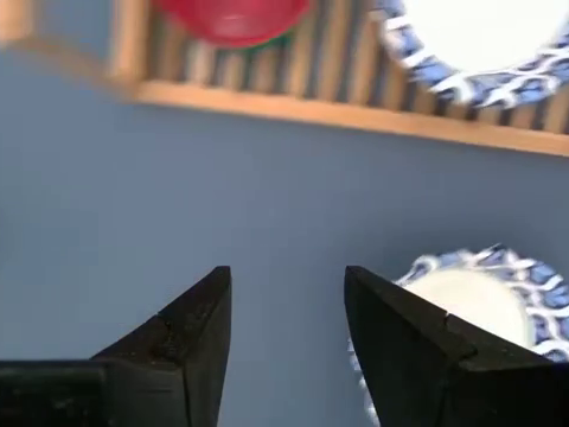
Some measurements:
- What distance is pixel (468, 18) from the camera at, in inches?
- 11 in
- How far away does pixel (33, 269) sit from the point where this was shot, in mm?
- 331 mm
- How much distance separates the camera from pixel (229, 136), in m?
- 0.32 m
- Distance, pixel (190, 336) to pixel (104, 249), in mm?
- 303 mm
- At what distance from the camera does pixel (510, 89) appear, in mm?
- 269 mm
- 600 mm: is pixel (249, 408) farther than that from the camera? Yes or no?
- No
